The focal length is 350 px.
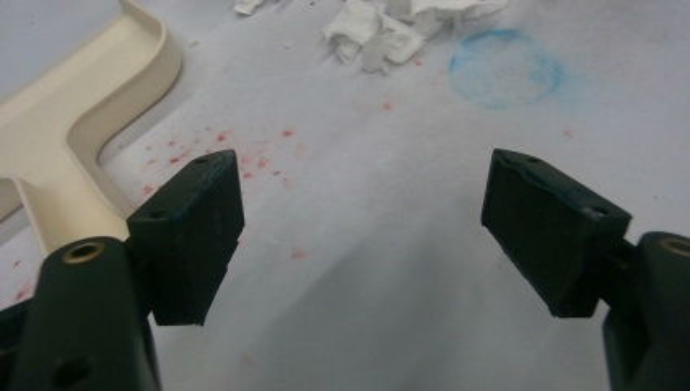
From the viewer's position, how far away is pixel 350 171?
0.465 ft

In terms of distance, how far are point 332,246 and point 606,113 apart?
0.115 meters

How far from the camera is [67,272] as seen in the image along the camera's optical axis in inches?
2.53

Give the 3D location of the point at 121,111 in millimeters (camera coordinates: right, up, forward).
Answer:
(-111, 42, 173)

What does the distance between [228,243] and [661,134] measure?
151 mm

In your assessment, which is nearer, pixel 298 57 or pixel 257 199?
pixel 257 199

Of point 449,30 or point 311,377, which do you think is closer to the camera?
point 311,377

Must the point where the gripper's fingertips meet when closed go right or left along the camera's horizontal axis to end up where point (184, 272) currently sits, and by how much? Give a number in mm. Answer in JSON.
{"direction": "left", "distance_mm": 39}

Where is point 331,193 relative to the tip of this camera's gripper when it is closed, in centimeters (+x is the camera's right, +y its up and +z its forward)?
(-1.0, -0.4, 3.1)

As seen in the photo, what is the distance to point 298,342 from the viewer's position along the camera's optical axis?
0.371 feet

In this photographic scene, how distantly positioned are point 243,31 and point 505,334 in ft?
0.659

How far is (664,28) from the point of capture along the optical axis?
14.7 cm

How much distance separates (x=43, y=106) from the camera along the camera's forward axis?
20.5cm

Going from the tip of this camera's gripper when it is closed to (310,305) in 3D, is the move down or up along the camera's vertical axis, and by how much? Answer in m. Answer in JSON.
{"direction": "down", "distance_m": 0.041}

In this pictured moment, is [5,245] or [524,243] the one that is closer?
[524,243]

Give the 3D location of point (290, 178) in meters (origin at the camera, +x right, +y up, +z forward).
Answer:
(-0.023, 0.007, 0.146)

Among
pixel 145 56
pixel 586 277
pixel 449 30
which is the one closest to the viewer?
pixel 586 277

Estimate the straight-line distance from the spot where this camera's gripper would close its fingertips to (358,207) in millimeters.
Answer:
27

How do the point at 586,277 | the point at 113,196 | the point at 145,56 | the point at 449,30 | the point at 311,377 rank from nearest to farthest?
1. the point at 586,277
2. the point at 311,377
3. the point at 113,196
4. the point at 449,30
5. the point at 145,56

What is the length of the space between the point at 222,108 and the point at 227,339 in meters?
0.110

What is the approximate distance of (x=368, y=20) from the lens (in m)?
0.184

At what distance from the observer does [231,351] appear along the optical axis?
0.116 meters

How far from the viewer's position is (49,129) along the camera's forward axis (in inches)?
7.61

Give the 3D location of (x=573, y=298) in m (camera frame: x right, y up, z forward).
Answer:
(0.048, -0.022, 0.074)

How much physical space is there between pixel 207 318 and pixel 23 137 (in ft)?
0.544

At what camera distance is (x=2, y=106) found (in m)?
0.213

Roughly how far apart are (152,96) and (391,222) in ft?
0.467
